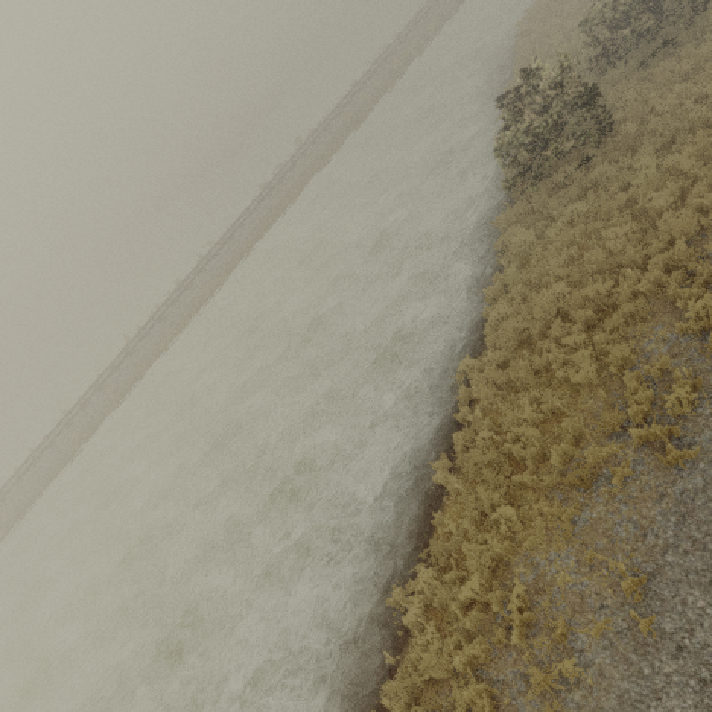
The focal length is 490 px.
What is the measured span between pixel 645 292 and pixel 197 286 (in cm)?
2622

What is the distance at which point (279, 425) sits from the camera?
16.5 metres

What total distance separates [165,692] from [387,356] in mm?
11097

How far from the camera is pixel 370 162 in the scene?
28.7 meters

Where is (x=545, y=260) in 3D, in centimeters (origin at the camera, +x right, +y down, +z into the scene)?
(478, -237, 1316)

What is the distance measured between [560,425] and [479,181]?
12052mm

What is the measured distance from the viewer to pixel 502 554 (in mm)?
8618

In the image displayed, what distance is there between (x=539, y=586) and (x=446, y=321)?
8.24 meters

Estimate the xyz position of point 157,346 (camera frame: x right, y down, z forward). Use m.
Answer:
(-12.15, -0.55, 28.89)

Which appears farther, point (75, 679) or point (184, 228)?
point (184, 228)

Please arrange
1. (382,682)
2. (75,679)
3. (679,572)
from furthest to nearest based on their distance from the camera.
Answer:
(75,679), (382,682), (679,572)

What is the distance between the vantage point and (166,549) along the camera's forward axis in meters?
15.6

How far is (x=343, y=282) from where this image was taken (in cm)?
2081

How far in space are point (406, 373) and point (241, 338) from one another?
11.8 m

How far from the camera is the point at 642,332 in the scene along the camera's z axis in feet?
33.8

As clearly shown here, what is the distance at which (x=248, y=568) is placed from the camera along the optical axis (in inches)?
501

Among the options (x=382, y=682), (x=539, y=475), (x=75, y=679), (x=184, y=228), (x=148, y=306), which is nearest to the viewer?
(x=382, y=682)

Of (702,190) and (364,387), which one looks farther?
(364,387)

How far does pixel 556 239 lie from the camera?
538 inches
